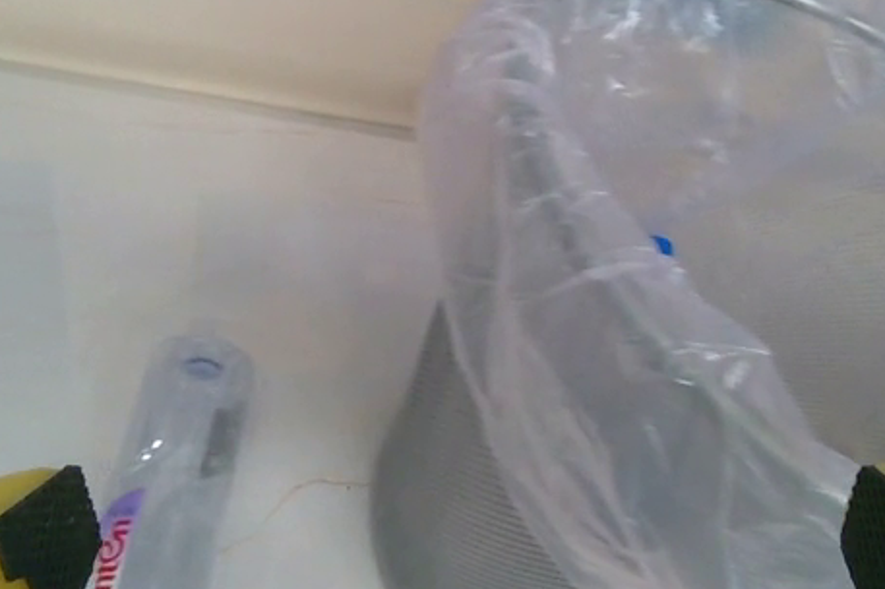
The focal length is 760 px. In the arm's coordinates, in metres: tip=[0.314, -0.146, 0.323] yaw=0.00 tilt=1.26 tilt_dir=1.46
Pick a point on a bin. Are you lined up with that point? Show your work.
Bin: at (607, 572)
Spot straight below the gripper: below the picture
Error right in the picture ≈ 0.075 m
Error up in the picture ≈ 0.038 m
Picture right, in the arm's axes = (cos(yaw), sin(yaw)) = (cos(0.00), sin(0.00)) = (1.000, 0.000)
Picture up, in the arm's axes = (-sin(yaw), cos(yaw)) = (0.000, 1.000)
Move = error right · picture right + error up · picture up = 0.075 · (1.000, 0.000) + 0.038 · (0.000, 1.000) = (0.075, 0.038) m
Target = tip + move = (0.314, -0.146) + (0.075, 0.038) = (0.389, -0.108) m
Distance to move = √(0.075² + 0.038²) = 0.084 m
Lined up (within 0.02 m)? 0.084 ≥ 0.02, so no
